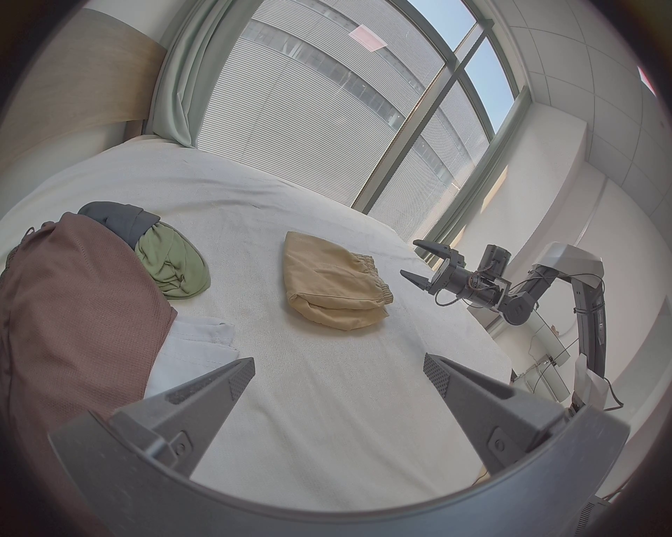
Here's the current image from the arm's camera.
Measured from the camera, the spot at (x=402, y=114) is 111 cm away.
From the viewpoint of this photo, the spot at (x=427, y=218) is 185 cm away.
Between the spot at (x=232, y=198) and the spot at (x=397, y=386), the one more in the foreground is the spot at (x=397, y=386).
